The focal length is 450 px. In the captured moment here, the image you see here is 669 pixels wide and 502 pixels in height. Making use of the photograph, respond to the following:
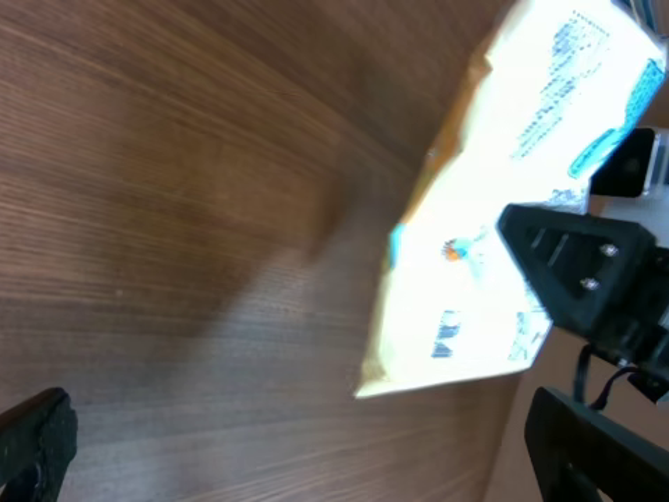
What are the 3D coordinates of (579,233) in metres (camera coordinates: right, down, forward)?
(0.126, -0.009, 0.242)

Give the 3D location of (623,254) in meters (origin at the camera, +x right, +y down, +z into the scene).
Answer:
(0.145, 0.002, 0.236)

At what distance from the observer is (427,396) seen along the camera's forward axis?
0.545 m

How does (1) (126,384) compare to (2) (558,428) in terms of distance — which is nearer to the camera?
(2) (558,428)

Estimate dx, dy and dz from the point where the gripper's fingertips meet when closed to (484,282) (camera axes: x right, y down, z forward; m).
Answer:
(0.083, -0.018, 0.140)

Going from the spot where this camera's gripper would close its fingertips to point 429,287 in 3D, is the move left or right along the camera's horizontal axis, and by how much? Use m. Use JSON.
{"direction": "right", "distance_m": 0.052}

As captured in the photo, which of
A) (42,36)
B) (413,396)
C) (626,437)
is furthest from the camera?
(413,396)

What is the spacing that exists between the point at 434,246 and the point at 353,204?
15.5 centimetres

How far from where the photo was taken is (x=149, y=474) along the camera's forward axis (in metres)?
0.263

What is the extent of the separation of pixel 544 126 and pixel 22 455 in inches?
8.56

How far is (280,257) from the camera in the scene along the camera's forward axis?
30.8cm

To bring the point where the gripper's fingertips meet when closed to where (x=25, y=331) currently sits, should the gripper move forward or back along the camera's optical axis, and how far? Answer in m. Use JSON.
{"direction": "forward", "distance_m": 0.099}

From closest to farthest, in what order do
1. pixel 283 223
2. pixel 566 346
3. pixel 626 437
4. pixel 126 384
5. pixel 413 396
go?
1. pixel 626 437
2. pixel 126 384
3. pixel 283 223
4. pixel 413 396
5. pixel 566 346

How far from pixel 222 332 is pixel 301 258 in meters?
0.078

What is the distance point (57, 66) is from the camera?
0.183 m

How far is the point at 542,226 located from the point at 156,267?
20.2 cm

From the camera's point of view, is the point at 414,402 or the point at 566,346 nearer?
the point at 414,402

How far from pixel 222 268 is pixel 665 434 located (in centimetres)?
74.8

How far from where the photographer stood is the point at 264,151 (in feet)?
0.912

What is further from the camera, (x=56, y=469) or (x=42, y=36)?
(x=42, y=36)

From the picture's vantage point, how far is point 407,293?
209 millimetres

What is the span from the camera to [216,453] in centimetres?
30.1

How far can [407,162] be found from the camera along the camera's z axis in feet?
1.324

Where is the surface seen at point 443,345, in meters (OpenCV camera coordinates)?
(0.054, 0.046, 0.228)

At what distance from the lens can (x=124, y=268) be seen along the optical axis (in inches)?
8.84

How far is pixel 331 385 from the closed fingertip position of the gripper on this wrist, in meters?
0.303
